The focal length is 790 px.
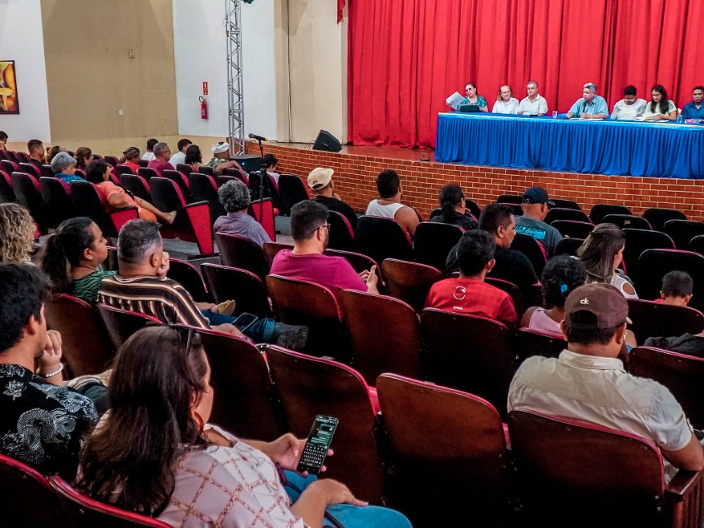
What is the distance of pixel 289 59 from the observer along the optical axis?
13.8m

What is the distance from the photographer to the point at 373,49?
1295 centimetres

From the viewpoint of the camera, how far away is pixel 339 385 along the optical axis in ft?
8.32

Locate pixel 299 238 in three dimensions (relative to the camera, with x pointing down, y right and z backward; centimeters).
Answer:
(-13, -27, -404)

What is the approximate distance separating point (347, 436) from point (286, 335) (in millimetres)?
1114

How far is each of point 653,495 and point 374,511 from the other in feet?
2.39

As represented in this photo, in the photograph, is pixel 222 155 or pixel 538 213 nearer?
pixel 538 213

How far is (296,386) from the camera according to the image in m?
2.68

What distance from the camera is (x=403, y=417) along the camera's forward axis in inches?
94.9

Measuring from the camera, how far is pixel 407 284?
436 centimetres

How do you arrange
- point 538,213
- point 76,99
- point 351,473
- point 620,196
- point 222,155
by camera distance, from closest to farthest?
point 351,473 → point 538,213 → point 620,196 → point 222,155 → point 76,99

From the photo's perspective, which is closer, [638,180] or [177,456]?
[177,456]

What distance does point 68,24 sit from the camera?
44.9ft

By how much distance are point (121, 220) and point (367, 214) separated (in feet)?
7.73

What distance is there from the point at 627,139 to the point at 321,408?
7417 millimetres

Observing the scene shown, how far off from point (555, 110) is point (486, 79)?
1.26m

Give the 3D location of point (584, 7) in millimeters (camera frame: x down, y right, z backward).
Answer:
(-3511, 3187, -10716)

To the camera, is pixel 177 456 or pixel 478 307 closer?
pixel 177 456

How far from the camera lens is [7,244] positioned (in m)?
3.75

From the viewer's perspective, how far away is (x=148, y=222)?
3350 mm

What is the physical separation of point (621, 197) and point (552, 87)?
9.59 ft

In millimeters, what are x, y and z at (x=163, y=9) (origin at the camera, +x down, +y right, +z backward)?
(-4783, -3532, -14995)

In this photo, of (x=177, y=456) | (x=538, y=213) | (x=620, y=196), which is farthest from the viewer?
(x=620, y=196)
